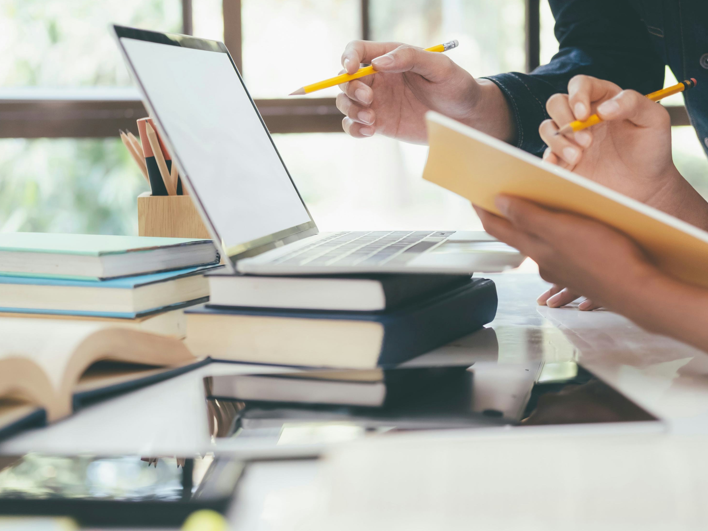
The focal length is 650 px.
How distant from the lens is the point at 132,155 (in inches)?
33.3

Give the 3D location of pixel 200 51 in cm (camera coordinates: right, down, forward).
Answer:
(-15, -21, 64)

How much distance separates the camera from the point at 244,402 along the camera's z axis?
396 mm

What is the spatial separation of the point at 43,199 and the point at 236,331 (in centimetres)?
267

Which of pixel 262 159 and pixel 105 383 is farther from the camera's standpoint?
pixel 262 159

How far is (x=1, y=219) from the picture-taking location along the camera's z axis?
9.23ft

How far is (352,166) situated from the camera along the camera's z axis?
2.99 metres

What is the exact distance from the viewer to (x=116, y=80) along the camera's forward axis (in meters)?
2.69

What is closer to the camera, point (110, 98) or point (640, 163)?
point (640, 163)

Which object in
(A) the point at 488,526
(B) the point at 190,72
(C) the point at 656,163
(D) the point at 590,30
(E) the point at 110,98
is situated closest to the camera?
(A) the point at 488,526

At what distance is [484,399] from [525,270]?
8.36 feet

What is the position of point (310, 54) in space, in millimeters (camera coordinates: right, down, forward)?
(-189, -910, 2798)

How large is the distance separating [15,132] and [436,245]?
92.4 inches

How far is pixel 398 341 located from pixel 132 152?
518mm

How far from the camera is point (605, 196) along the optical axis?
36 centimetres

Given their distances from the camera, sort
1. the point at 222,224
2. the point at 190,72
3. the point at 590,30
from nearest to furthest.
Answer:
1. the point at 222,224
2. the point at 190,72
3. the point at 590,30

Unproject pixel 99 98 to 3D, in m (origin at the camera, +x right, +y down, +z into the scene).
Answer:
(-1.02, -0.67, 2.58)

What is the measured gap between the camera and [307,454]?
34 cm

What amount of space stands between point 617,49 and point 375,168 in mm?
1978

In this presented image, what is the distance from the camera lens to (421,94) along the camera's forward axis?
928mm

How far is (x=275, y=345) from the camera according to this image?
478 millimetres

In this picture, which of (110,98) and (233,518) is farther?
(110,98)

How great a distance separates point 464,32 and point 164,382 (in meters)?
2.66
